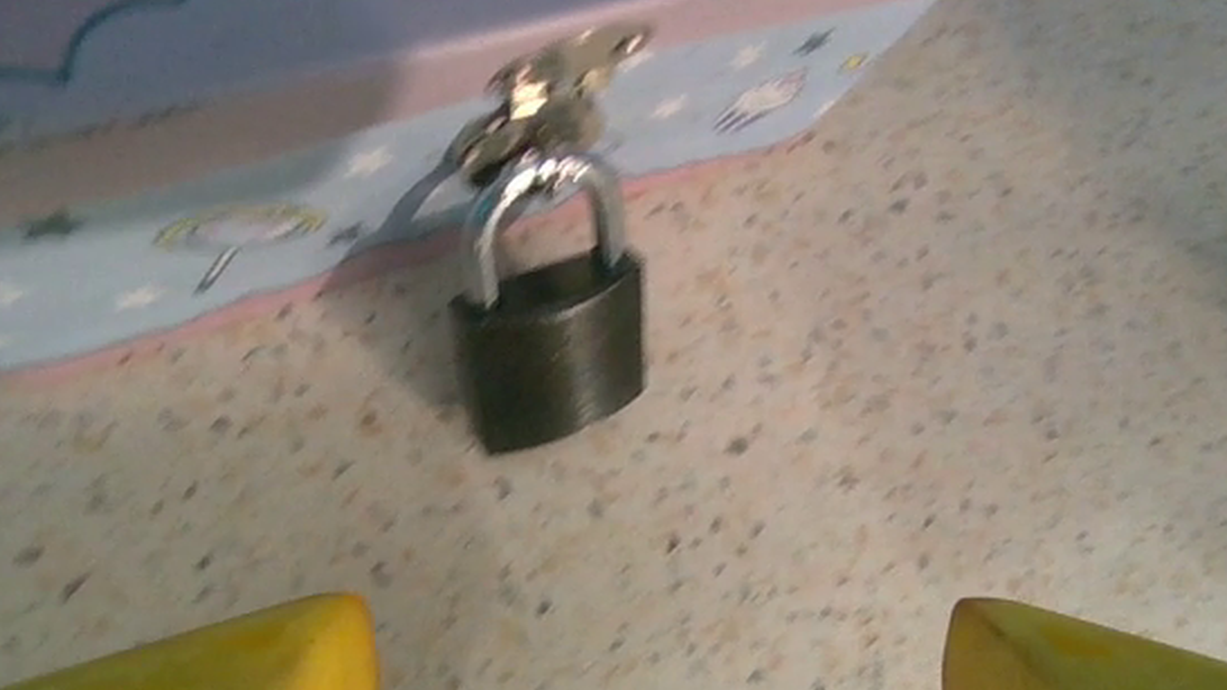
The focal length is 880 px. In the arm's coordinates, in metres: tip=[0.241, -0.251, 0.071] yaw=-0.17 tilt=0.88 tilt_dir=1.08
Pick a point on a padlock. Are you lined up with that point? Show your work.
Padlock: pixel (549, 349)
Where the gripper would land, going straight down: (530, 642)
Error right in the image ≈ -0.005 m (measured in the arm's xy plane; from this camera angle, the point appears right of the landing spot)
Error up in the image ≈ 0.043 m
Image right, in the arm's axes = (cos(yaw), sin(yaw)) = (cos(-0.17), sin(-0.17)) = (0.986, -0.169)
Image up, in the arm's axes = (-sin(yaw), cos(yaw)) = (0.169, 0.986)
Move = error right * image right + error up * image up = -0.005 * (0.986, -0.169) + 0.043 * (0.169, 0.986) = (0.002, 0.043) m
New position = tip + move = (0.241, -0.251) + (0.002, 0.043) = (0.243, -0.208) m
Length of the move = sqrt(0.002^2 + 0.043^2) = 0.043 m
Lined up (within 0.02 m)? 0.043 >= 0.02, so no
